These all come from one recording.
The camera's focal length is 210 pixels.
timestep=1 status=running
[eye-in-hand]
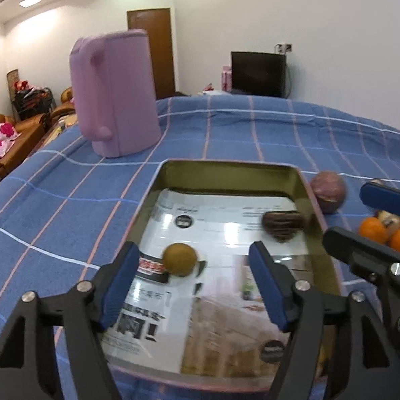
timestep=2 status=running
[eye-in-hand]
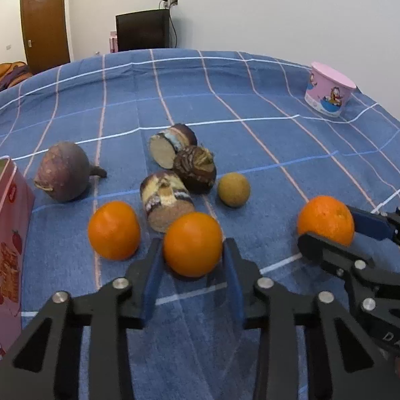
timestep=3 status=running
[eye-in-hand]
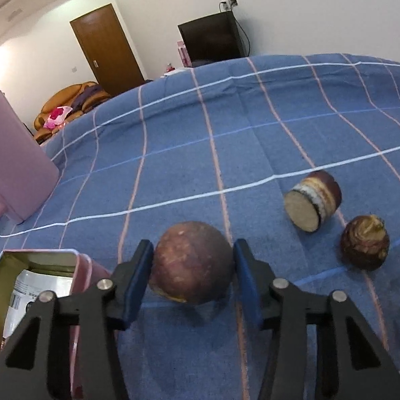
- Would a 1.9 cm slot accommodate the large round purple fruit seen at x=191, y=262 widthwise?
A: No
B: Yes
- A
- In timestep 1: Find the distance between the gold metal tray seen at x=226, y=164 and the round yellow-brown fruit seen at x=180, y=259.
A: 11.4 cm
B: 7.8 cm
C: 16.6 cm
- A
